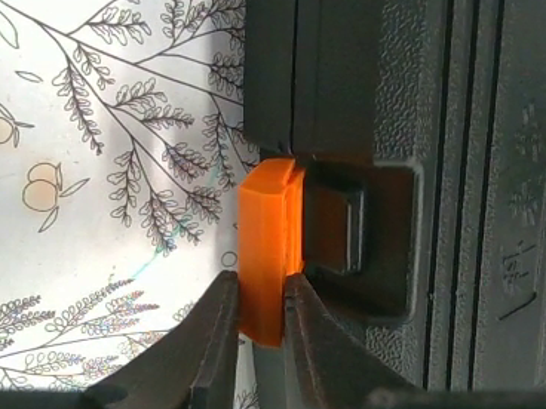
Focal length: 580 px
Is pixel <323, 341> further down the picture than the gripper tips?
Yes.
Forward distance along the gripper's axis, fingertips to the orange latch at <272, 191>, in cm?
Roughly 0.6 centimeters.
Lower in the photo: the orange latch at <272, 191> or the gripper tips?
The gripper tips.
